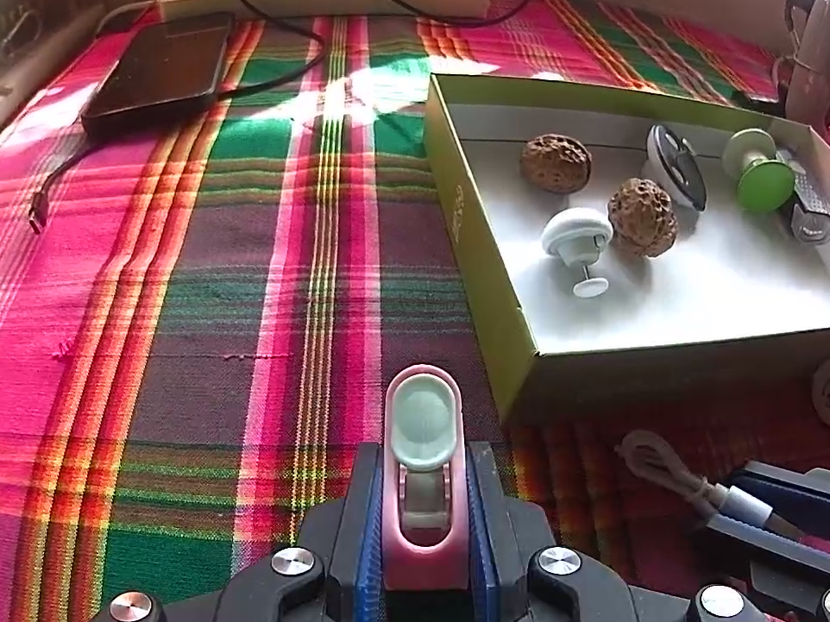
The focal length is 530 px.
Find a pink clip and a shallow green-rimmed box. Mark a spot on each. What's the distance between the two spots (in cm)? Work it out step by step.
Pink clip: at (423, 493), depth ≈ 10.5 cm
Shallow green-rimmed box: at (739, 303), depth ≈ 19.1 cm
Difference in the image plane ≈ 13.8 cm
Depth difference = 19.1 − 10.5 = 8.6 cm
Distance = √(difference in the image plane² + depth difference²) = √(13.8² + 8.6²) = 16.3 cm
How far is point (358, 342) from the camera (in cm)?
16.5
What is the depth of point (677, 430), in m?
0.15
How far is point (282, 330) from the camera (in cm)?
16.5
